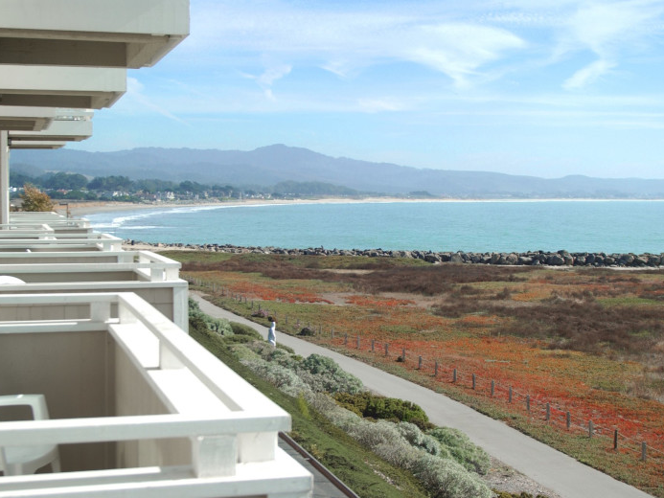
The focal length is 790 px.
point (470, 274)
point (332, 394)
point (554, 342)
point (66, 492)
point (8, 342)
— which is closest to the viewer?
point (66, 492)

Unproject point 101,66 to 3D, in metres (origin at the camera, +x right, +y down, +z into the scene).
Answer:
(-2.71, -2.14, 9.27)

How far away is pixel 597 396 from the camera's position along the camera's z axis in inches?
998

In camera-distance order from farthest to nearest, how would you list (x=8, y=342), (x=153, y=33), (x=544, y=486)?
(x=544, y=486) > (x=153, y=33) > (x=8, y=342)

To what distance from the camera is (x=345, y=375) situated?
2220cm

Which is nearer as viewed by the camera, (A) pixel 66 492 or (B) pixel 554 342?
(A) pixel 66 492

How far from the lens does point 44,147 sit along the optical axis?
88.0 feet

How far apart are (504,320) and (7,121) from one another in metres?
30.2

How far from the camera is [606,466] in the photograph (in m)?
17.5

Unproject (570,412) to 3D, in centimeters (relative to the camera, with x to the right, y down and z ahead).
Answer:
(696, 476, 2286)

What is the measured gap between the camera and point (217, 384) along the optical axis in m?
2.89

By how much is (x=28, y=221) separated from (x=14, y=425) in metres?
21.3

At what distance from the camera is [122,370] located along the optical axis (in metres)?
4.98

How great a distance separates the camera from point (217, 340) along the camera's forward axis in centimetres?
2004

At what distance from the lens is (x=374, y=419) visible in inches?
732

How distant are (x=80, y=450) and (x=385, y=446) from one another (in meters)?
9.71

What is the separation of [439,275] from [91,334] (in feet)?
203

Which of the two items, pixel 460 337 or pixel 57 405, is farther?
pixel 460 337

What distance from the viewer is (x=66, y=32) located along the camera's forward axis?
7.69 m

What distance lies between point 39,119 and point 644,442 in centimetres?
1530

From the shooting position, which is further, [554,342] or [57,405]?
[554,342]

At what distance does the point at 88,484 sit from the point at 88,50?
7.60 metres

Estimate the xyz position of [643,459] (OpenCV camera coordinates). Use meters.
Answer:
(7.32, 4.94, 18.42)
